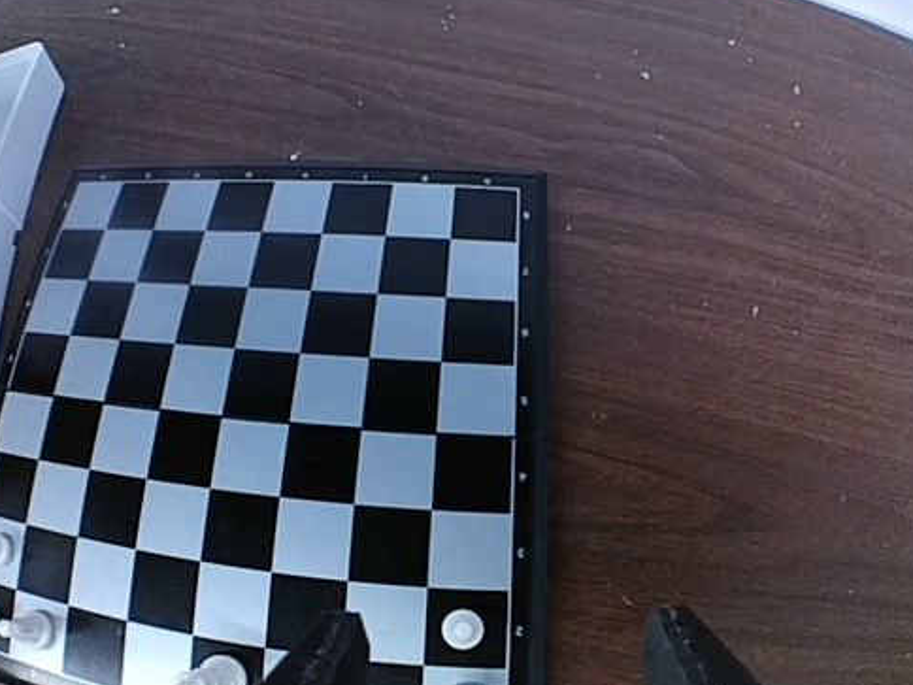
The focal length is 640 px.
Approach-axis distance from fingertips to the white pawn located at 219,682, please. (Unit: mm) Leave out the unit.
60
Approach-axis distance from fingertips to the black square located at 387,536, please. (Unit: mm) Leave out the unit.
120
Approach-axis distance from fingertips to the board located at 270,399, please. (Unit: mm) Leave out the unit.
162
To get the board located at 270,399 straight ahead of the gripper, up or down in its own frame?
down
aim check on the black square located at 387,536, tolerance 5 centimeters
No
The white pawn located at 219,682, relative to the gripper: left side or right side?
left
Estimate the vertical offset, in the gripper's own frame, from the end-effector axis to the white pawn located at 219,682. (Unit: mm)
124 down
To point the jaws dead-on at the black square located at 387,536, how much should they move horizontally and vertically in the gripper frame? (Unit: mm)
45 left / 95 down
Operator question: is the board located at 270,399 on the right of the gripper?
No
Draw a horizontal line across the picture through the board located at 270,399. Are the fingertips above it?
No
